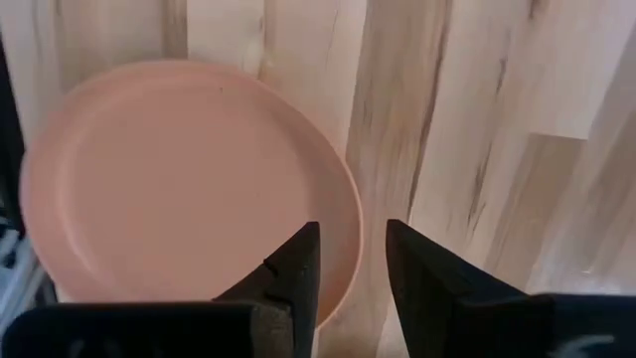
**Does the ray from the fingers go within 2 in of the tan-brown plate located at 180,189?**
Nope.

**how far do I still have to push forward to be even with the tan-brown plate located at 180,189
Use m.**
Approximately 0.086 m.

